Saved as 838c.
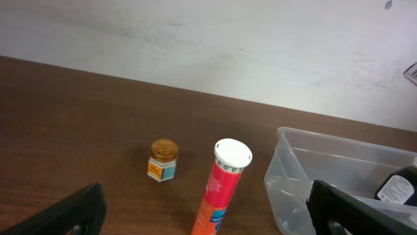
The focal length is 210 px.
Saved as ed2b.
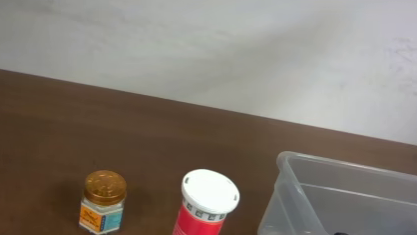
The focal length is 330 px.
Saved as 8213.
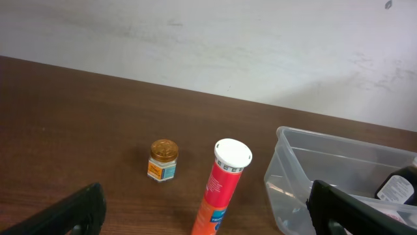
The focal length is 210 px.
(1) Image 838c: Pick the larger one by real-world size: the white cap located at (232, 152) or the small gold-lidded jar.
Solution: the small gold-lidded jar
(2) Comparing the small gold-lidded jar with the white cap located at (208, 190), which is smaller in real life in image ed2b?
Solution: the white cap
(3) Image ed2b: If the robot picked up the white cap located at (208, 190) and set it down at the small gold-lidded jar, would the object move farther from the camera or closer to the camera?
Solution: farther
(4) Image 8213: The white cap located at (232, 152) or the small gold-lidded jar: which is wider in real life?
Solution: the small gold-lidded jar
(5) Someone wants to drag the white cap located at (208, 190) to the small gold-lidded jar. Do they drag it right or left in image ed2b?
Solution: left
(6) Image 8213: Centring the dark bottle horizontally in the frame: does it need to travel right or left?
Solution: left
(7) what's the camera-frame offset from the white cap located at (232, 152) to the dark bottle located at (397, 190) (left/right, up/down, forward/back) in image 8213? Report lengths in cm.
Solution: right by 28.9 centimeters, down by 8.8 centimeters and forward by 15.9 centimeters
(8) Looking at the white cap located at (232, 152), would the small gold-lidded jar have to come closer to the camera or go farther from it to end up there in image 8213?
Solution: closer
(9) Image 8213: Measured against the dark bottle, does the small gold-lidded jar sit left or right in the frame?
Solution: left
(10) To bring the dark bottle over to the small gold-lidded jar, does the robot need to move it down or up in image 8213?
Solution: up
